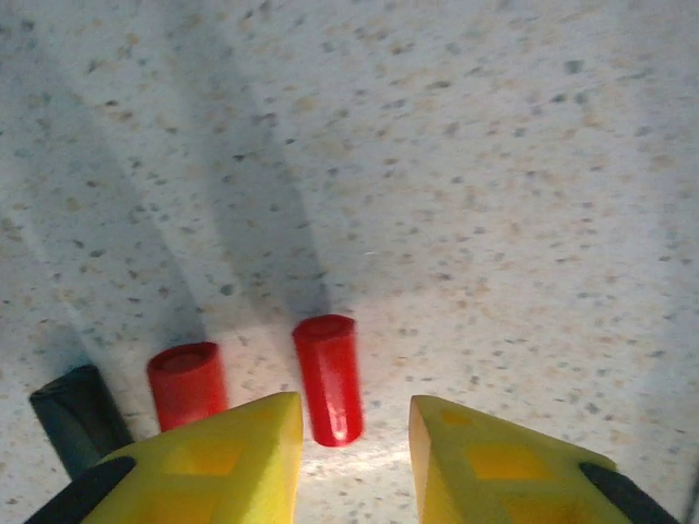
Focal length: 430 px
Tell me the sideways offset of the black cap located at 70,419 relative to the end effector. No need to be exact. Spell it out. Left: seven centimetres
